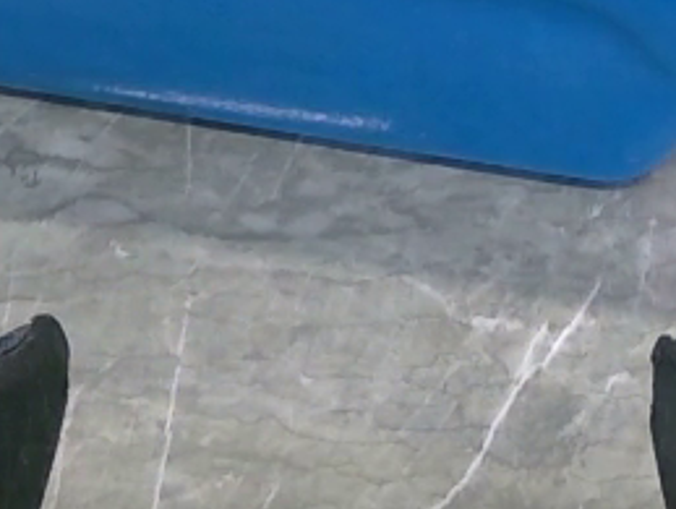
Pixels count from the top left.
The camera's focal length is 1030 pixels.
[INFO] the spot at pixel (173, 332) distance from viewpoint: 255 mm
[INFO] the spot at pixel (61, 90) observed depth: 281 mm
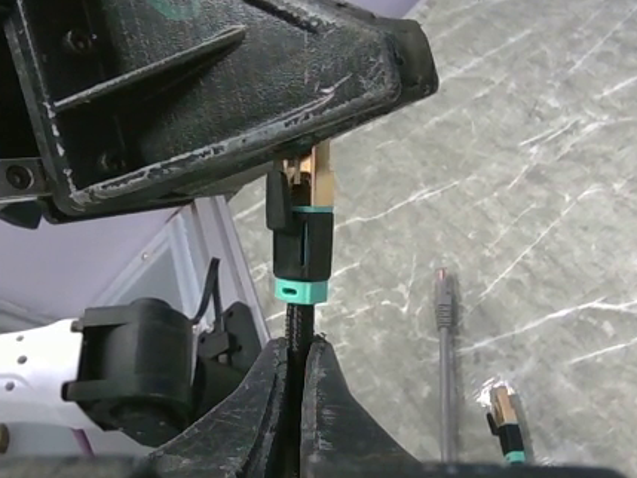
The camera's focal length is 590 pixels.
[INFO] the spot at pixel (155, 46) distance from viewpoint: 135 mm
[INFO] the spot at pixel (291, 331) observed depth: 138 mm
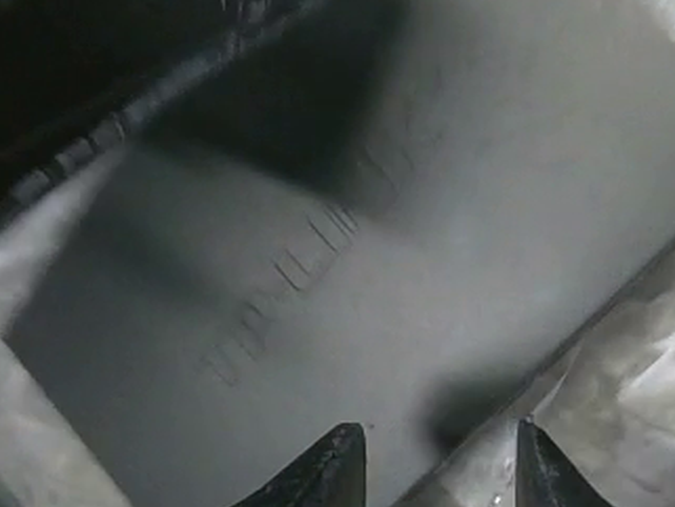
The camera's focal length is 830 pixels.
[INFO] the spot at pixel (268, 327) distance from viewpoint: 180 mm
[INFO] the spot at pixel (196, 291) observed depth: 187 mm
